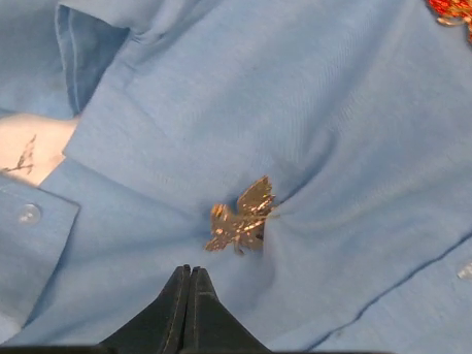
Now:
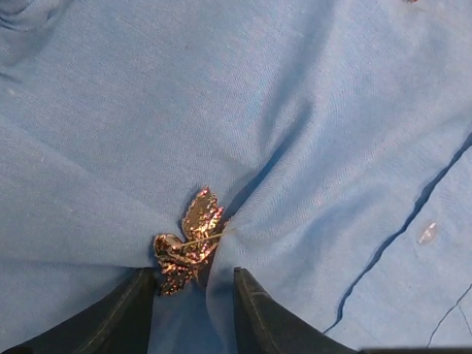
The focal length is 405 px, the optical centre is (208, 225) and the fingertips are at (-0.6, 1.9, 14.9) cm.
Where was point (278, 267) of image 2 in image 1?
[310, 258]
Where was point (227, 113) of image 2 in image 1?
[283, 121]
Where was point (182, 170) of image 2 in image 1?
[242, 158]
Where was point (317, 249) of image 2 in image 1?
[350, 253]
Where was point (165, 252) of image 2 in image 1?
[218, 218]
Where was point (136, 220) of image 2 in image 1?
[202, 185]
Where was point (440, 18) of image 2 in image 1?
out of view
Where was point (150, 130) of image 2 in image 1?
[221, 122]
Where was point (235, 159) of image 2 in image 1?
[285, 158]
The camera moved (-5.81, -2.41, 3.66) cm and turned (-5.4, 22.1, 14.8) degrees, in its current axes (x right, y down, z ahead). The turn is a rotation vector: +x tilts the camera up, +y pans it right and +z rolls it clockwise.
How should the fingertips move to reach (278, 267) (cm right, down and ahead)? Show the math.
In image 1: (310, 258)
Lens distortion: small
Without the rotation = (310, 258) rotated by (5.4, -22.1, -14.8) degrees = (153, 213)
Shift in x = 153 - 278 = -125 px
Pixels from centre = 153 - 208 = -55 px
Depth = (focal length * move right - pixels from centre * move ahead) / shift = (405 * (-5.81) - (-55) * 3.66) / (-125) = (-2353.05 - (-201.3)) / (-125) = -2151.75 / (-125) = 17.2 cm
Right of the camera = (x - centre x) * depth / focal length = (278 - 208) * 17.2 / 405 = 3.0 cm
Down from the camera = (y - centre y) * depth / focal length = (267 - 225) * 17.2 / 405 = 1.8 cm
From the fingertips = (right, down, depth) - fingertips = (3.0, 1.8, 17.2) - (-0.6, 1.9, 14.9) = (3.6, -0.1, 2.3) cm
Between the fingers? no
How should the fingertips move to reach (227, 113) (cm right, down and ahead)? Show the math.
In image 1: (283, 121)
Lens distortion: small
Without the rotation = (283, 121) rotated by (5.4, -22.1, -14.8) degrees = (90, 81)
Shift in x = 90 - 227 = -137 px
Pixels from centre = 90 - 208 = -118 px
Depth = (focal length * move right - pixels from centre * move ahead) / shift = (405 * (-5.81) - (-118) * 3.66) / (-137) = (-2353.05 - (-431.88)) / (-137) = -1921.17 / (-137) = 14.0 cm
Right of the camera = (x - centre x) * depth / focal length = (227 - 208) * 14.0 / 405 = 0.7 cm
Down from the camera = (y - centre y) * depth / focal length = (113 - 225) * 14.0 / 405 = -3.9 cm
From the fingertips = (right, down, depth) - fingertips = (0.7, -3.9, 14.0) - (-0.6, 1.9, 14.9) = (1.3, -5.8, -0.9) cm
Between the fingers? no
